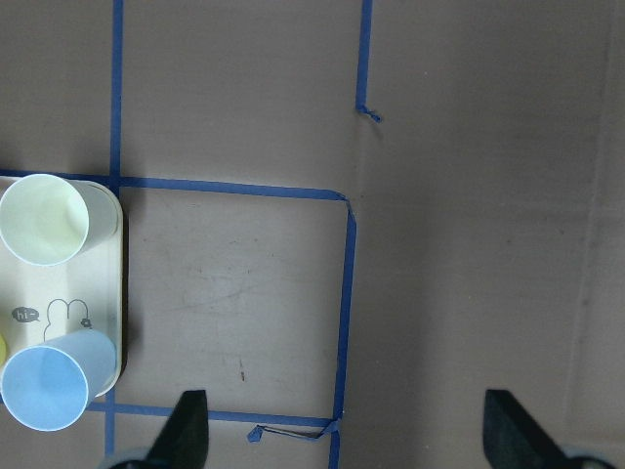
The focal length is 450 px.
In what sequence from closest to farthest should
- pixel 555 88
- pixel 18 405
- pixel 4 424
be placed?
pixel 18 405, pixel 555 88, pixel 4 424

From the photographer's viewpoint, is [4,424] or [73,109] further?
[4,424]

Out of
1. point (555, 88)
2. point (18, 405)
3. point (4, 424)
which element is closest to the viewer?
point (18, 405)

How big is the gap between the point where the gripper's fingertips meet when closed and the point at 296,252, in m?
0.305

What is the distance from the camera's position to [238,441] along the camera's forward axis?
48.2 cm

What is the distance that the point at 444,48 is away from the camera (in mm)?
439

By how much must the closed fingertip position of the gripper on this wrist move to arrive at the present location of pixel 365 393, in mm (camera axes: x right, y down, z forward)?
(41, 107, 316)

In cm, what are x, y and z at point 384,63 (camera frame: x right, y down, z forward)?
(6.7, -16.9, 44.1)

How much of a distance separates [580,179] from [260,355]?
0.370 metres

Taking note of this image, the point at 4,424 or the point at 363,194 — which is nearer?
the point at 363,194

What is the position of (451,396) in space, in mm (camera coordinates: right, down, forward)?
(144, 168, 476)

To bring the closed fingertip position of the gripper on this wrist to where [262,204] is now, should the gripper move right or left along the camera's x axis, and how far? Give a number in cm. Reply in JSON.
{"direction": "left", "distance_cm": 6.6}

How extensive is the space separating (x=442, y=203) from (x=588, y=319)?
0.639 feet

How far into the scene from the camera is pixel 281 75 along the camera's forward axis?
17.44 inches

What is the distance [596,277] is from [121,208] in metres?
0.487

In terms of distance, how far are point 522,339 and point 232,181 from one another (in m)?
0.339

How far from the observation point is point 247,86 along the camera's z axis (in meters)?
0.444

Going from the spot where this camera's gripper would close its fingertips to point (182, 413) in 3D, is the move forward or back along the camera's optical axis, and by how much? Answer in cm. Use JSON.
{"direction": "back", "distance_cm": 3.3}

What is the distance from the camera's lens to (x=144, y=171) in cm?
45.5

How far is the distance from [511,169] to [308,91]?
0.708 ft

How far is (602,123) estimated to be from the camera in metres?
0.445

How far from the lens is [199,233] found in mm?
460

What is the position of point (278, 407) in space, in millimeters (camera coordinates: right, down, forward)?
(-38, 181, 479)

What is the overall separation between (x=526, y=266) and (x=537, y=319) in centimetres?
5.8

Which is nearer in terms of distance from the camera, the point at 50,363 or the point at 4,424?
the point at 50,363

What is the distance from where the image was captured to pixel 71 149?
1.489 ft

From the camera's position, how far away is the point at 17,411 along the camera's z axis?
39.7 cm
